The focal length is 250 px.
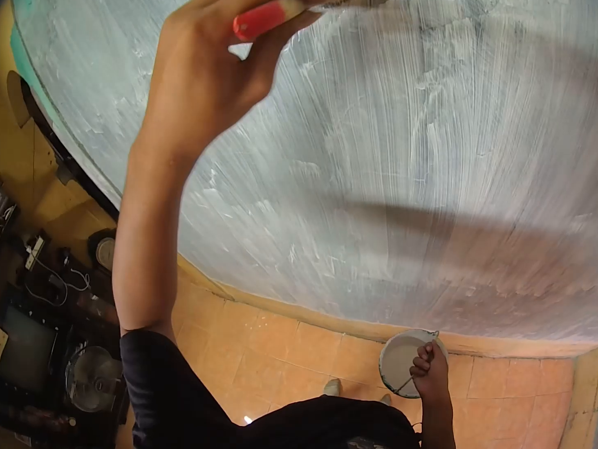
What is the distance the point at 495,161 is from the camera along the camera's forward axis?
0.880ft

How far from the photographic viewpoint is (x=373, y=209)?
1.499ft

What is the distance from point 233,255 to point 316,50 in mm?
799

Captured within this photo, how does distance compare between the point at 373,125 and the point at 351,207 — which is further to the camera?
the point at 351,207

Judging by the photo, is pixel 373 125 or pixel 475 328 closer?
pixel 373 125

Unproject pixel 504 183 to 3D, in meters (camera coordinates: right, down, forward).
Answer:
(0.313, -0.066, 0.287)

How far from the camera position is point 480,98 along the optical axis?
8.40 inches

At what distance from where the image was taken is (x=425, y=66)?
216 mm

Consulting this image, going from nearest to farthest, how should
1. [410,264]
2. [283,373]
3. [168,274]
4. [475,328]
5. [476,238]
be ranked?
[168,274] < [476,238] < [410,264] < [475,328] < [283,373]

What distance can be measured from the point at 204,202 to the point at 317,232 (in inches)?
12.68

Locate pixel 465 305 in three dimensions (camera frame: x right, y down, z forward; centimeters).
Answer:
(52.8, 25.5, 64.6)

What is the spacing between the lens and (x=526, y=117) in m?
0.193

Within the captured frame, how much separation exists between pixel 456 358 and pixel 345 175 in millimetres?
1589

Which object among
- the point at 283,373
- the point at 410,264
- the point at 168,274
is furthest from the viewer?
the point at 283,373

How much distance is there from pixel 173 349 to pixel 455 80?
1.497 ft

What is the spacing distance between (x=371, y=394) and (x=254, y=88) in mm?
1498

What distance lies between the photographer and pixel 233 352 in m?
1.523

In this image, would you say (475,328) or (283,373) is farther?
(283,373)

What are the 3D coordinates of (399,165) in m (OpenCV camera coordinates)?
(0.151, -0.090, 0.353)

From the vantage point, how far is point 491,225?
36.4 centimetres

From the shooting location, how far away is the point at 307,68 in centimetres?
27.5

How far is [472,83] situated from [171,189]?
320mm

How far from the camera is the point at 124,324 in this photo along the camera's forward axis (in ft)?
0.738
